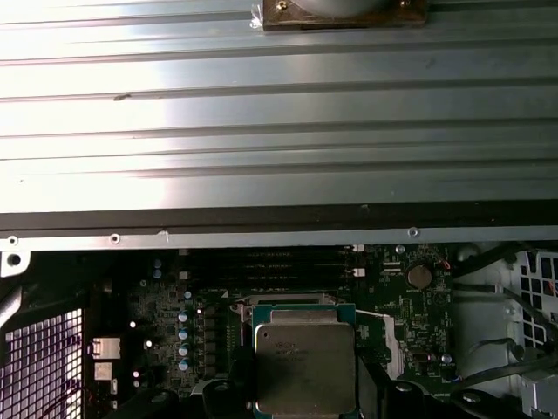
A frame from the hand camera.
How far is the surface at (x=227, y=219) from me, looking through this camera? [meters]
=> I'd say 0.158 m.
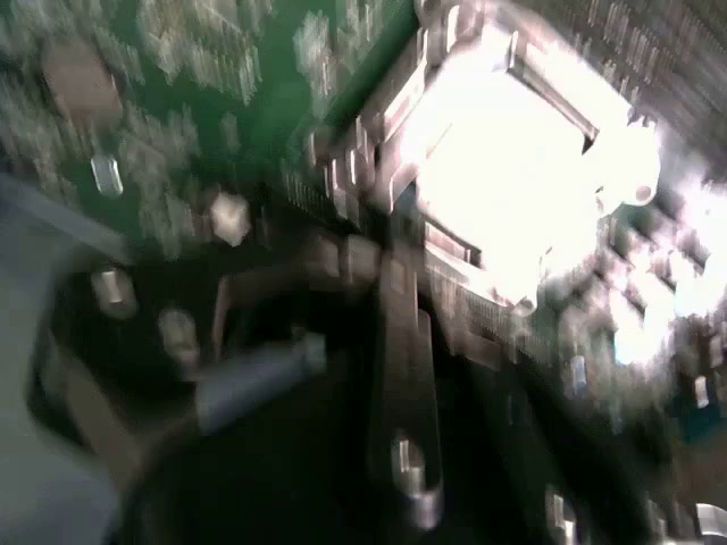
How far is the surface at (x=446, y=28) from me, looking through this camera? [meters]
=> I'd say 0.122 m.
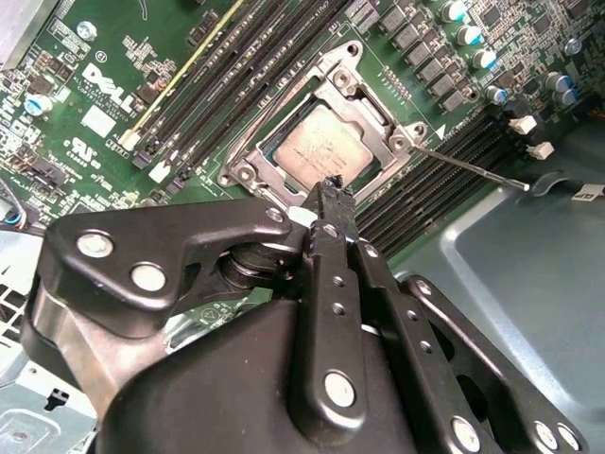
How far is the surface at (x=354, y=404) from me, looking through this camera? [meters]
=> I'd say 0.064 m.
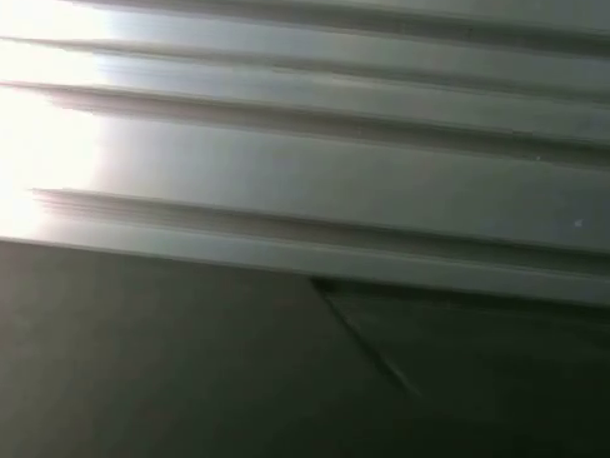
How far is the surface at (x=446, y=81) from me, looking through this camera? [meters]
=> I'd say 0.195 m.
